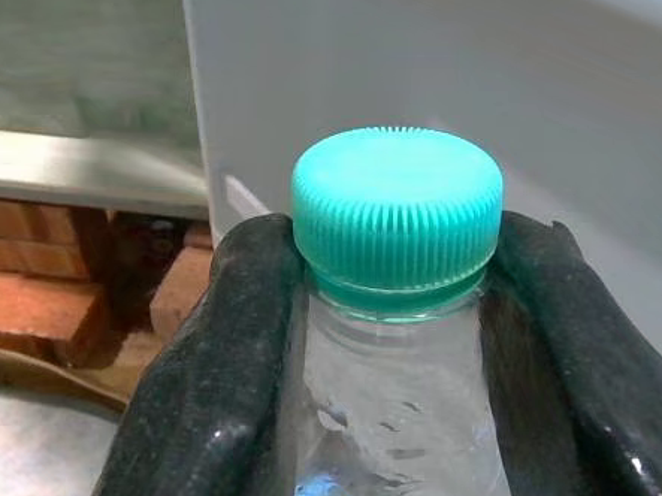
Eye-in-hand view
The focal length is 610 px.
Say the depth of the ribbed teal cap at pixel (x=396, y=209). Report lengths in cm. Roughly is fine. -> About 7 cm.
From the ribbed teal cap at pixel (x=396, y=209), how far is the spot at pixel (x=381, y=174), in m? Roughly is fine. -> About 0.01 m.
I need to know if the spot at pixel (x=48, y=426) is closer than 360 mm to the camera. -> No.
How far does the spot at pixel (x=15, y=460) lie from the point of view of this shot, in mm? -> About 715 mm.
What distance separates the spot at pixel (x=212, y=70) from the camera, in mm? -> About 379 mm.
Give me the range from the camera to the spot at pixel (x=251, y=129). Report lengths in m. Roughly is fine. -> About 0.41 m.
